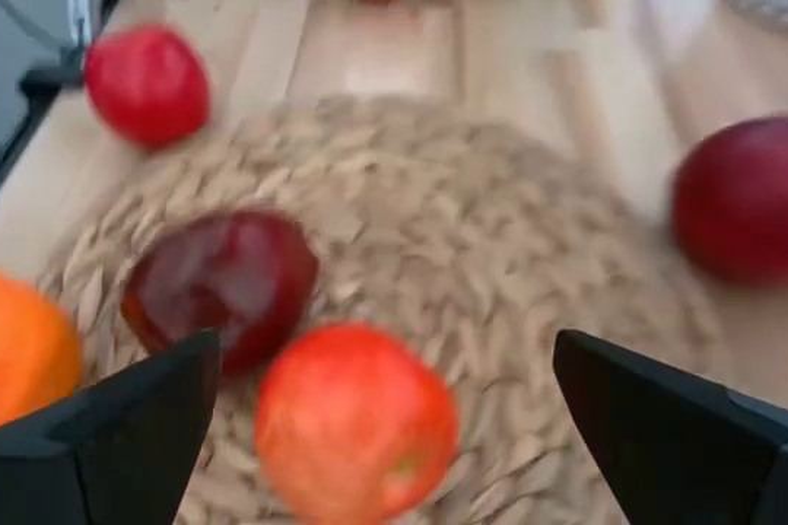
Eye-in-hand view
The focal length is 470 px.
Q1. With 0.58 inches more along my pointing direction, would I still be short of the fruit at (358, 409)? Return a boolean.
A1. True

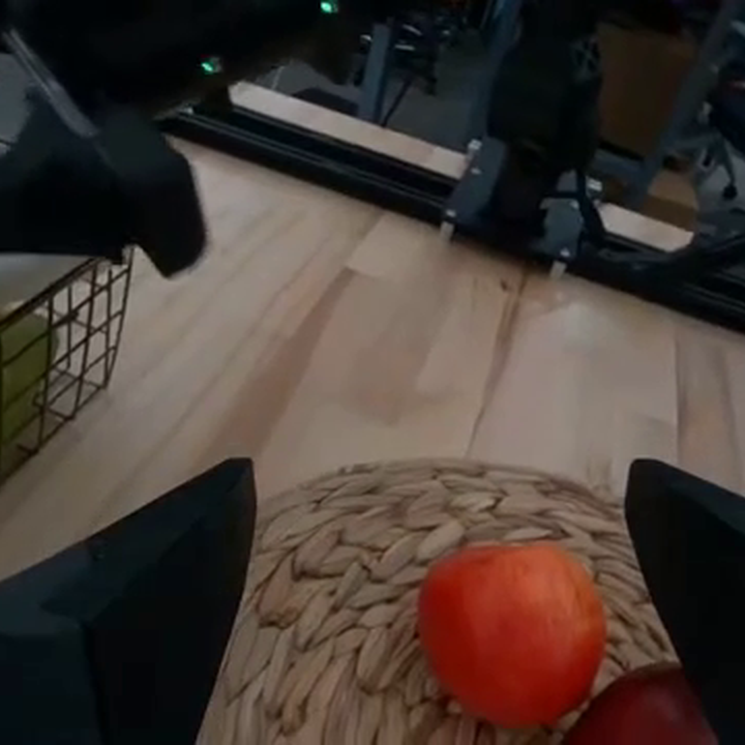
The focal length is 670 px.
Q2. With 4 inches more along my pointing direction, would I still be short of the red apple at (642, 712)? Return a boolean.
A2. False

